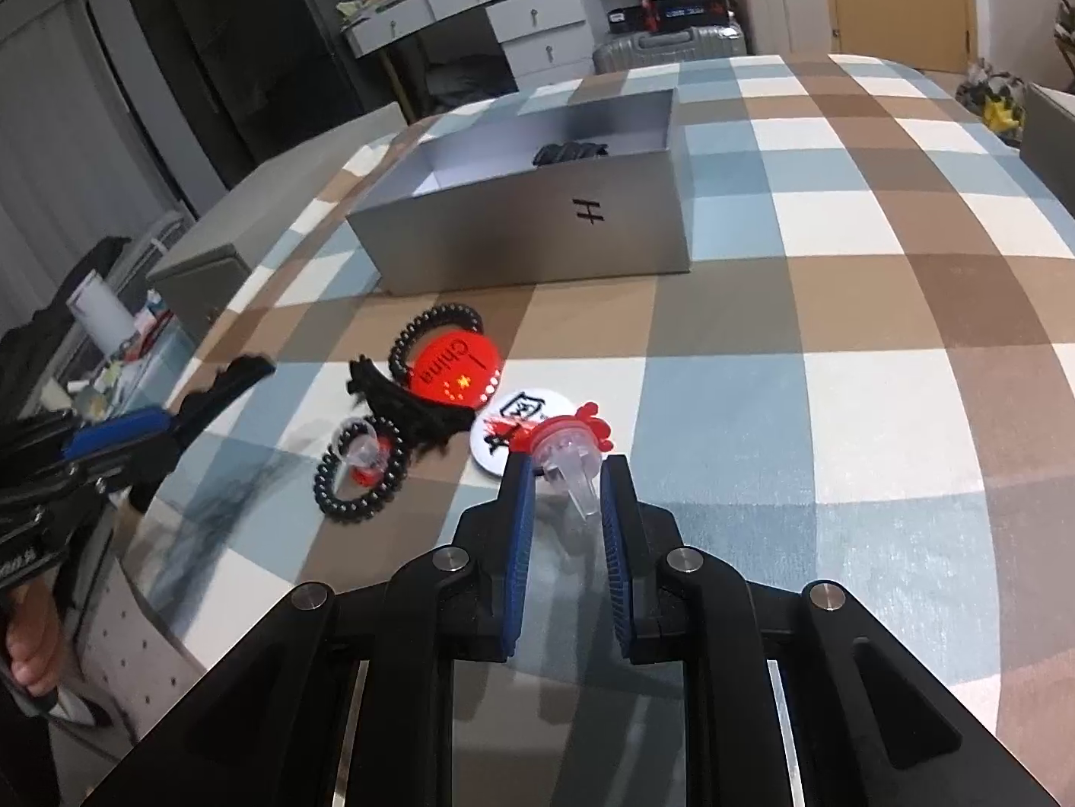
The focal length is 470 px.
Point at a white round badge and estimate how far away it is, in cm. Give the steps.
Location: (511, 413)
Edges: (473, 458), (550, 390)
Apparent size = √((550 − 473)² + (458 − 390)²) = 103 px
True size ≈ 4.1 cm
Distance from the camera = focal length × true size / apparent size = 470 × 4.1 / 103 = 18.7 cm
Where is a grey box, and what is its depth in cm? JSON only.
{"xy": [465, 210], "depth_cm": 22.2}
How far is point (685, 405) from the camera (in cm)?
17.0
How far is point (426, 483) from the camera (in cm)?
17.8
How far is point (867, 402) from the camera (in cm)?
14.5
